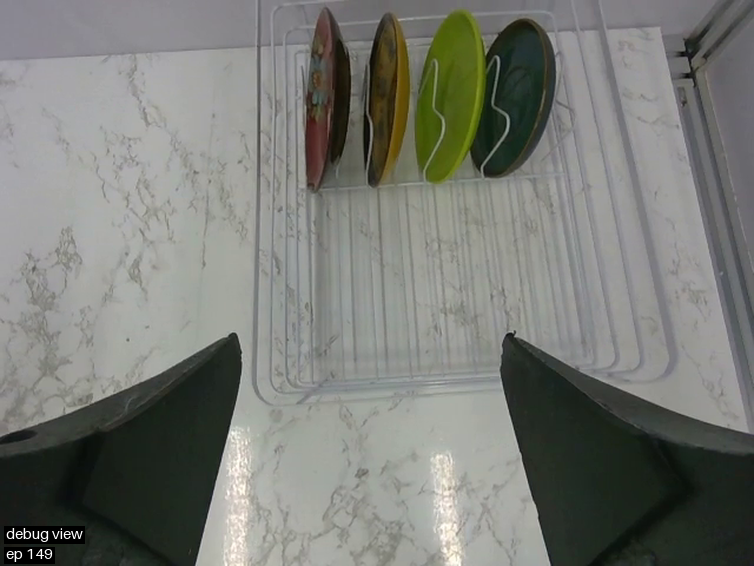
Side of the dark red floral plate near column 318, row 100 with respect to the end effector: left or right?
Left, I think.
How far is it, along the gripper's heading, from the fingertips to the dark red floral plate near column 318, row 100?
About 30.5 centimeters.
